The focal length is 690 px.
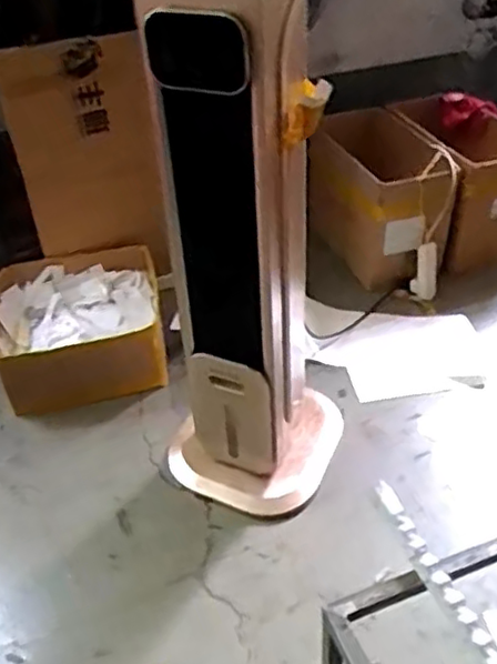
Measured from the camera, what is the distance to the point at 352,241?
2035 millimetres

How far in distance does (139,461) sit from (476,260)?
3.947 feet

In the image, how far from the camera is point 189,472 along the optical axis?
65.06 inches

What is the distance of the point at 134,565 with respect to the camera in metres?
1.485

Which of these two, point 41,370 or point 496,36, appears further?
point 496,36

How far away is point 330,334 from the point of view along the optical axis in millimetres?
1982

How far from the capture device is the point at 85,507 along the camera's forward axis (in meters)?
1.592

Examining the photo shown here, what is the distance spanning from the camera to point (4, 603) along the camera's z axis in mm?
1431

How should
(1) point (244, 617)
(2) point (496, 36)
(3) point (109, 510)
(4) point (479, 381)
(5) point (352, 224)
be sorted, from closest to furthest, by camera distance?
(1) point (244, 617), (3) point (109, 510), (4) point (479, 381), (5) point (352, 224), (2) point (496, 36)

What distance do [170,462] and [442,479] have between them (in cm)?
62.4

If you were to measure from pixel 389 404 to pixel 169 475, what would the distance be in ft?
1.911

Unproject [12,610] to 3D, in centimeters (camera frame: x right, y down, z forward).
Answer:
(-48.0, 56.4, 142.1)

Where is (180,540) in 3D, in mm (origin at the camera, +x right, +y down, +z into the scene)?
(-149, 448, 1522)

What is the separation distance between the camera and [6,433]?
5.769 feet

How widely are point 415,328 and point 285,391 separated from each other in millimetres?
619

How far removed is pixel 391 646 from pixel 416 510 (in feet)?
1.013

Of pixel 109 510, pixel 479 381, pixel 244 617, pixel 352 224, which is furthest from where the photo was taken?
pixel 352 224

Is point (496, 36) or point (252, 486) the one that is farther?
point (496, 36)

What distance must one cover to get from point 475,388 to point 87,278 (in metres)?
1.095

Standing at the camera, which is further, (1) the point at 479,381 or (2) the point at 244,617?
(1) the point at 479,381

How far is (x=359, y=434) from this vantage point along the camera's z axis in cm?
171.5

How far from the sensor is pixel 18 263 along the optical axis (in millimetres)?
2022

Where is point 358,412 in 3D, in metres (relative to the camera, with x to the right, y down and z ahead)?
(0.274, 0.199, 1.766)
